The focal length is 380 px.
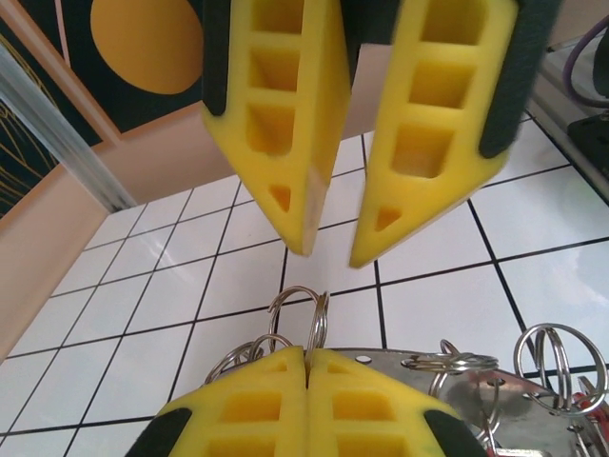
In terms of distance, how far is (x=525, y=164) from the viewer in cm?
38.3

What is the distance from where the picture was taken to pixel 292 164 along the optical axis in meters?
0.08

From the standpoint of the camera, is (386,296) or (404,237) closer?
(404,237)

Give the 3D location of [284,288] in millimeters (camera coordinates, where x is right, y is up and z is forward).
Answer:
(-19, -59, 389)

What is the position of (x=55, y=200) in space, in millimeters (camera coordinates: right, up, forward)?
(-441, 54, 666)

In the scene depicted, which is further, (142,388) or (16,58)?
(16,58)

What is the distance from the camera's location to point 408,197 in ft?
0.25

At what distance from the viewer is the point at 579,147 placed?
1.202 ft

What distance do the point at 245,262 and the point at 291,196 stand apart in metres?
0.37

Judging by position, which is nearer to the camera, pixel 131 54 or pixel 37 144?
pixel 131 54

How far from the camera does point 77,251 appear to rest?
2.137ft

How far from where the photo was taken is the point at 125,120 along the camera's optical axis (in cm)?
67.1

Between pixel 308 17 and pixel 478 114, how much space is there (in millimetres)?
37

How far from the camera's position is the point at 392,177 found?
0.07 metres

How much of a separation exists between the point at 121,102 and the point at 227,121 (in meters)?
0.67

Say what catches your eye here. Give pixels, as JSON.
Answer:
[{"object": "large round grey metal keyring", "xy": [495, 400]}]

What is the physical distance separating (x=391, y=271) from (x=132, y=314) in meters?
0.32

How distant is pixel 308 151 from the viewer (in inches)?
3.08
